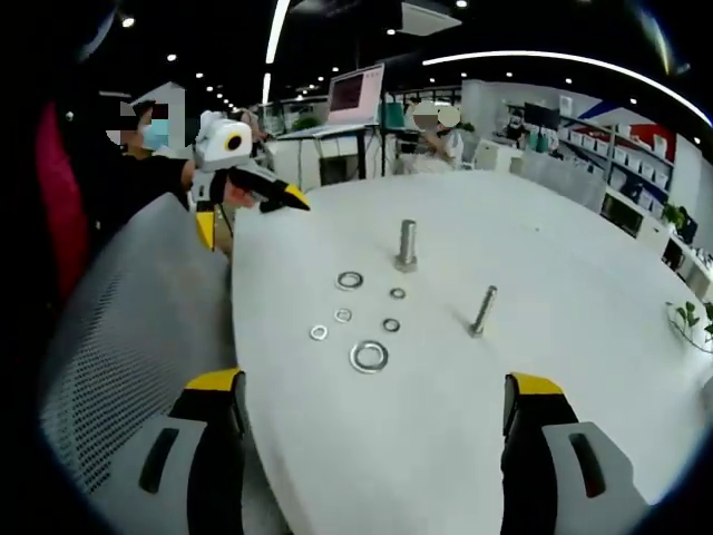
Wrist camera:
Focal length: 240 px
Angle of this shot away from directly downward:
51 deg
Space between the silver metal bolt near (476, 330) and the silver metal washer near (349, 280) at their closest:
0.141 m
